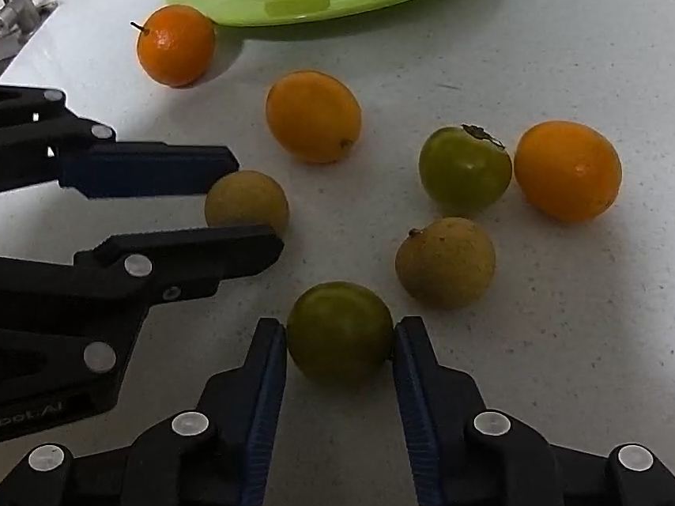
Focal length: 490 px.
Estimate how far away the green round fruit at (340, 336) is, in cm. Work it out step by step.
Real size ≈ 2.6 cm
Edges: (340, 281), (340, 387)
Size in pixels = 387 − 281 = 106 px
Depth = focal length × real size / size in pixels = 490 × 2.6 / 106 = 12.0 cm
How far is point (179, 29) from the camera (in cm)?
20.7
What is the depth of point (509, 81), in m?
0.191
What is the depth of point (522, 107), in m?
0.180
